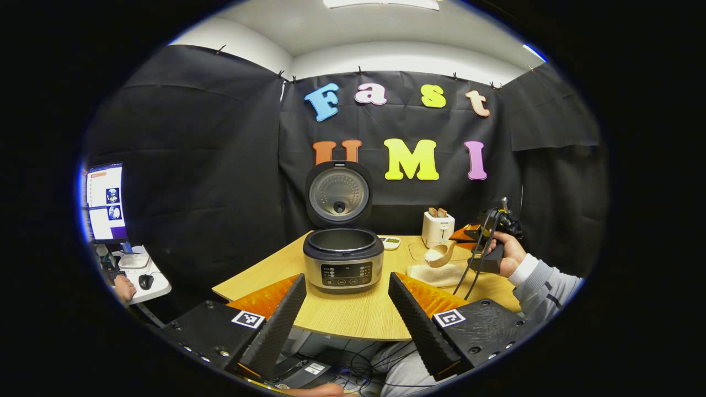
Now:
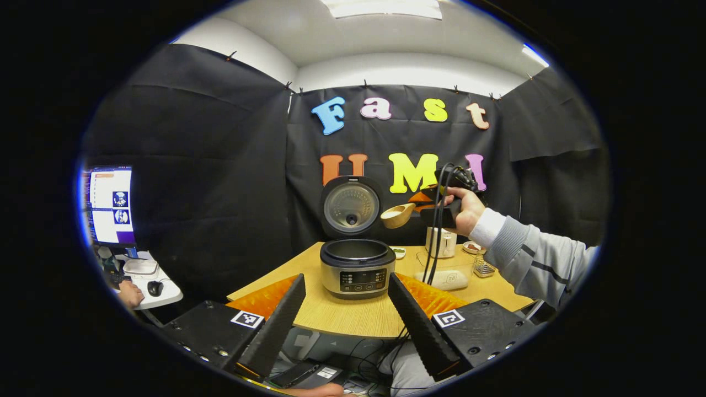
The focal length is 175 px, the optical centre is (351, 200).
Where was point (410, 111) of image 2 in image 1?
[407, 97]
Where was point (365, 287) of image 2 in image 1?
[349, 281]
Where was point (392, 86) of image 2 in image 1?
[388, 72]
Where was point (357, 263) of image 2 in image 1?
[341, 256]
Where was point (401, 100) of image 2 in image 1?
[397, 85]
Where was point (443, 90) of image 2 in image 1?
[442, 76]
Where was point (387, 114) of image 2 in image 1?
[382, 100]
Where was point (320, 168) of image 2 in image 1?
[312, 154]
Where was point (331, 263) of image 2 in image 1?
[313, 255]
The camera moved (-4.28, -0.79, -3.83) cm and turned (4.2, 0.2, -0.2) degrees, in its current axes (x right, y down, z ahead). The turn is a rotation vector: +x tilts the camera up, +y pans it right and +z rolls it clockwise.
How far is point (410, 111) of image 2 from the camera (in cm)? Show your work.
In image 1: (407, 97)
Lens distortion: too large to triangulate
Estimated depth ≈ 106.7 cm
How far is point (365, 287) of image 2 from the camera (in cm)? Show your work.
In image 1: (349, 281)
Lens distortion: too large to triangulate
Estimated depth ≈ 41.5 cm
